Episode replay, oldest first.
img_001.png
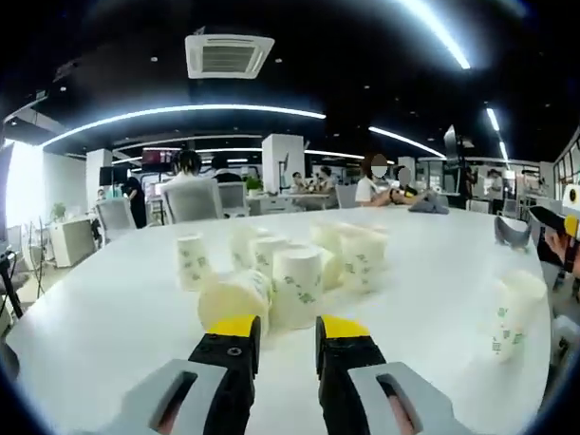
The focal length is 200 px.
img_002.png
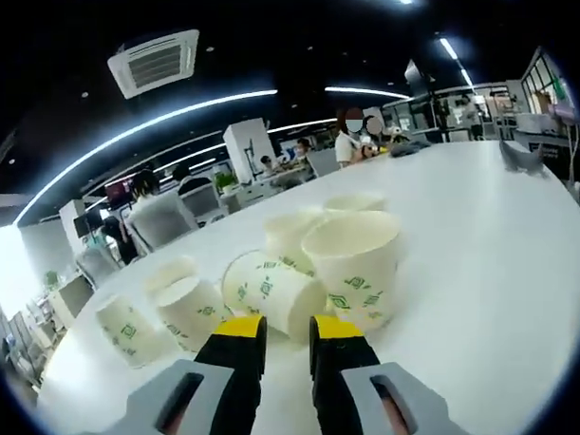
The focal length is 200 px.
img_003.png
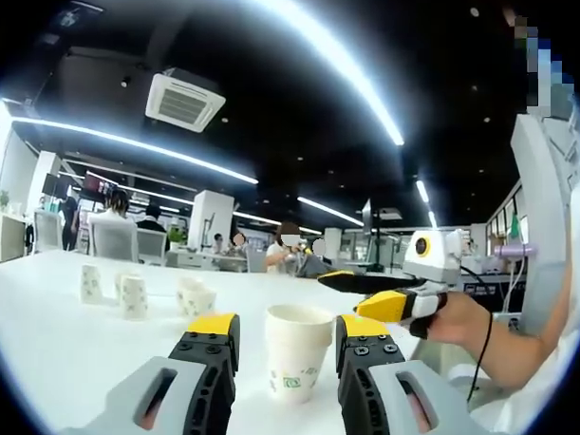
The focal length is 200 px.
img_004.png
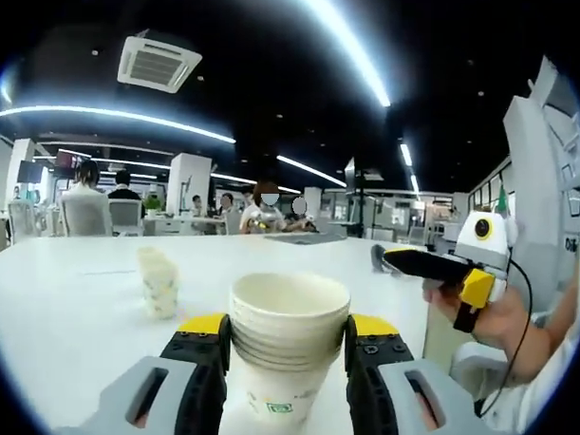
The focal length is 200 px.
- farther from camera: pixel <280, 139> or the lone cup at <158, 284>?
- Pixel <280, 139>.
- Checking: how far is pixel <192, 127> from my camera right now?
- 3.27 m.
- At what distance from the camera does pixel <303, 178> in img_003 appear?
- 4.17 m.
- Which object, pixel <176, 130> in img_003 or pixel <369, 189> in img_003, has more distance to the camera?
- Pixel <369, 189> in img_003.
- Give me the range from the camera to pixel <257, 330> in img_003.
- 0.36 m.
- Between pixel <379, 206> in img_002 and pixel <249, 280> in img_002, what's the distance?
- 0.14 m.
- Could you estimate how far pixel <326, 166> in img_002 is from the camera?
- 1.65 m.
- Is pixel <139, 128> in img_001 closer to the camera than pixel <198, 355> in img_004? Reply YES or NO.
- NO.
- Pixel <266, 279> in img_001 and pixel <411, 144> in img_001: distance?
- 5.63 m.
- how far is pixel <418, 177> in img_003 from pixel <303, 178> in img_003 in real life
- 2.42 m.
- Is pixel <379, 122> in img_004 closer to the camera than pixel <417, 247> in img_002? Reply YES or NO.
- NO.
